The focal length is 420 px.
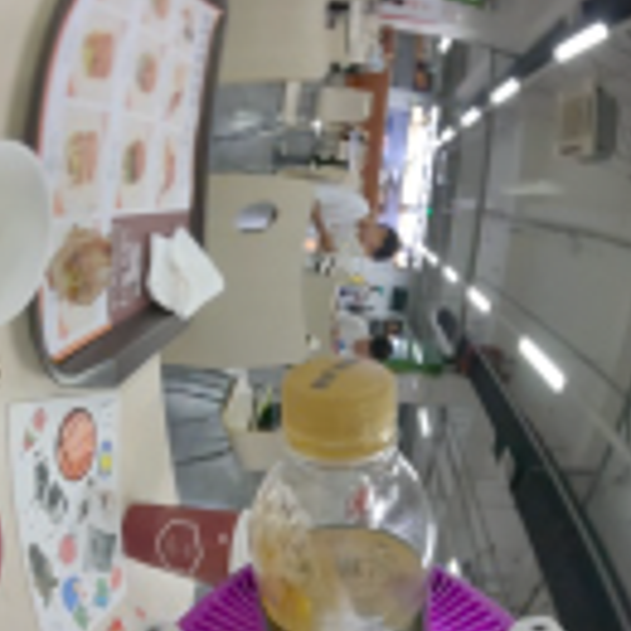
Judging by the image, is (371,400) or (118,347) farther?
(118,347)

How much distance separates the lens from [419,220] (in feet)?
24.38

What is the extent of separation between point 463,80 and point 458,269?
12.014 ft

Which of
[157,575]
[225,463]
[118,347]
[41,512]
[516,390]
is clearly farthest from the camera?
[516,390]

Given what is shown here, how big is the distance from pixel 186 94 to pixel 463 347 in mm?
7361

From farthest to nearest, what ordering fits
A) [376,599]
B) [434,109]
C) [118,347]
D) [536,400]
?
[434,109], [536,400], [118,347], [376,599]

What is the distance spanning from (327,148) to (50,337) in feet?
18.37

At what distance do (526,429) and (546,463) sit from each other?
2.411 ft

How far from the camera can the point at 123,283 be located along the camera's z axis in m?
0.34

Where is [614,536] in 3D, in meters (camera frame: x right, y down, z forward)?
(2.651, 1.820, 2.664)

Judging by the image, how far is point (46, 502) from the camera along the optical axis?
0.24m

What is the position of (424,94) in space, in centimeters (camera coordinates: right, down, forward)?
(179.3, -402.6, 660.1)

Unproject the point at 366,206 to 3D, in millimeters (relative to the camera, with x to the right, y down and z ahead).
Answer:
(280, -639, 2383)

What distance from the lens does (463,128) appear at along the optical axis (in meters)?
6.82

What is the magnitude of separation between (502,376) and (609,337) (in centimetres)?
275.9

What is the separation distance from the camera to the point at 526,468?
12.944ft

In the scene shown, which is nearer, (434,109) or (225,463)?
(225,463)

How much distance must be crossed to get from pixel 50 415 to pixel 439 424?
7740 millimetres

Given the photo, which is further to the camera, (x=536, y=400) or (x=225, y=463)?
(x=536, y=400)

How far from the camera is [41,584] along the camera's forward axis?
0.21 m

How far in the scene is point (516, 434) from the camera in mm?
4484

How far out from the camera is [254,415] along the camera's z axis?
2.41 meters

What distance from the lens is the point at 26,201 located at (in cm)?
15.6
